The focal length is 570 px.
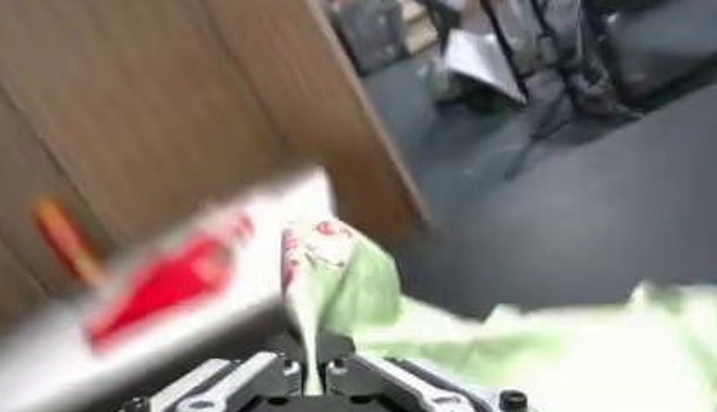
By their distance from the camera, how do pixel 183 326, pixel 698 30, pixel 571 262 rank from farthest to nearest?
pixel 698 30 > pixel 183 326 > pixel 571 262

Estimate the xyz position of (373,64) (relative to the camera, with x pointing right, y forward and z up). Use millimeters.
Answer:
(138, 6199, 1522)

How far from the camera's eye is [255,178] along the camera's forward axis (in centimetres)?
142.5

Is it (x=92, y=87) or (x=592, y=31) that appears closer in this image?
(x=92, y=87)

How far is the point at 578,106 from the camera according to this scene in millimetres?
2380

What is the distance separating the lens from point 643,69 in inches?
109.25

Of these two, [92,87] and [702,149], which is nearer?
[702,149]

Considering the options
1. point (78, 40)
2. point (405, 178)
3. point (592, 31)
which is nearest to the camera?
point (405, 178)

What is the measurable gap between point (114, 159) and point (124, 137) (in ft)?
0.199

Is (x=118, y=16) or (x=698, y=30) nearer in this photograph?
(x=118, y=16)

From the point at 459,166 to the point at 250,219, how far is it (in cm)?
208.8

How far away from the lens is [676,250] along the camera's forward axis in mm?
418

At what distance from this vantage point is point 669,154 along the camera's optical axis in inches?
20.68

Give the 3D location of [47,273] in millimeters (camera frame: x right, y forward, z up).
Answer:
(-875, 1492, -190)

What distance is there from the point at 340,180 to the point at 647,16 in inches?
115.10

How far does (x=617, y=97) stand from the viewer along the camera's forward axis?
7.587 feet

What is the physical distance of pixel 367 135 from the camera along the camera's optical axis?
1.057 meters

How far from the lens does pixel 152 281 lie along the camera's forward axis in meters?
0.856

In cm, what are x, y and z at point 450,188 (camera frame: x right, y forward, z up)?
(41.9, 272.7, 7.9)

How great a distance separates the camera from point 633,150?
1.830 feet

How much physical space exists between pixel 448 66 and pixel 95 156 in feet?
7.356

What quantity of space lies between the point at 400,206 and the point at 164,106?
625 mm

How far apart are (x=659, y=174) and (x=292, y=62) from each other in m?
0.764
